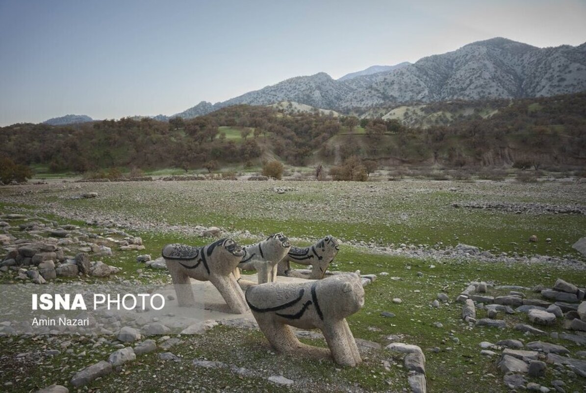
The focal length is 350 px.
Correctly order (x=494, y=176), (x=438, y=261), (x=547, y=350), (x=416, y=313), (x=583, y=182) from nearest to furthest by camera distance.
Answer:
(x=547, y=350) → (x=416, y=313) → (x=438, y=261) → (x=583, y=182) → (x=494, y=176)

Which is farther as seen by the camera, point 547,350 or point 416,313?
point 416,313

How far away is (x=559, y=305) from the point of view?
9.10 m

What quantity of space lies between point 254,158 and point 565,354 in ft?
239

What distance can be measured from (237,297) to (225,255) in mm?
1207

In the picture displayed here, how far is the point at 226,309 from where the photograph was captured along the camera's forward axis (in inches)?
340

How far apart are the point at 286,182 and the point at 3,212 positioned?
22371mm

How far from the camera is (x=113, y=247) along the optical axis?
14.4 m

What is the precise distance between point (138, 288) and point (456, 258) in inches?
486

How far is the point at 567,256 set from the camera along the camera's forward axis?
15367mm

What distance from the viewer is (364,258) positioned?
1473 centimetres

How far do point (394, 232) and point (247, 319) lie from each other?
42.7ft

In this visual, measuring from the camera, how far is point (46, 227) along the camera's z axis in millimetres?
17094

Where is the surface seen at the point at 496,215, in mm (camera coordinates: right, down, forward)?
(12683, 1177, 22016)

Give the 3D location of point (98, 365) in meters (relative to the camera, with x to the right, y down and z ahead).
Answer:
(-3.14, 2.72, 5.70)

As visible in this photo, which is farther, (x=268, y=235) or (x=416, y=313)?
(x=268, y=235)

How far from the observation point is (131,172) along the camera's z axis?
63.9 meters

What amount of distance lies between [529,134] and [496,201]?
6202 centimetres

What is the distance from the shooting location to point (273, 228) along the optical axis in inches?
799

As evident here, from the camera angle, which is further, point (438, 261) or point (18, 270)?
point (438, 261)

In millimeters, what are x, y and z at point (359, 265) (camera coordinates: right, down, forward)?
(2597, 2664, 13758)

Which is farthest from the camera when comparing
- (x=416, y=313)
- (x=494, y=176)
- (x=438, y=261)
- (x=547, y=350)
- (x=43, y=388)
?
(x=494, y=176)

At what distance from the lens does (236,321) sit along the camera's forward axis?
26.3 ft
